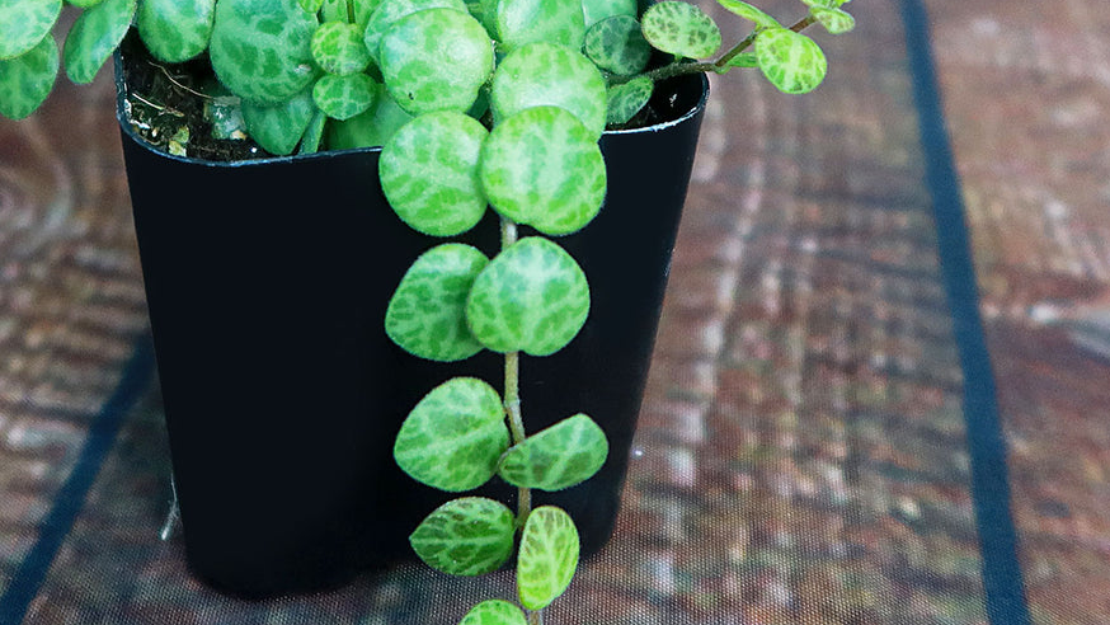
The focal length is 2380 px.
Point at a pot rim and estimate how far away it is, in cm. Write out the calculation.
Location: (356, 150)
Edge pixels: (127, 134), (708, 102)
Size in pixels = √((708 − 127)² + (134 − 102)²) = 582 px
True size ≈ 6.7 cm
Distance from the camera = focal length × true size / size in pixels = 2380 × 6.7 / 582 = 27.4 cm
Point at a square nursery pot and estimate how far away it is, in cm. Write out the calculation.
Location: (332, 355)
Edge pixels: (165, 402), (667, 258)
Size in pixels = √((667 − 165)² + (402 − 258)²) = 522 px
True size ≈ 6.0 cm
Distance from the camera = focal length × true size / size in pixels = 2380 × 6.0 / 522 = 27.4 cm
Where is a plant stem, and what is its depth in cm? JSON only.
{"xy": [521, 515], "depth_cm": 26.0}
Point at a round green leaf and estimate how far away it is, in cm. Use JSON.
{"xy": [262, 37], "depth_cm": 26.9}
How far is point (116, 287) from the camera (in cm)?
35.3
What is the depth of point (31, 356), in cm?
33.8
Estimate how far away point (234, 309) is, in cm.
27.1
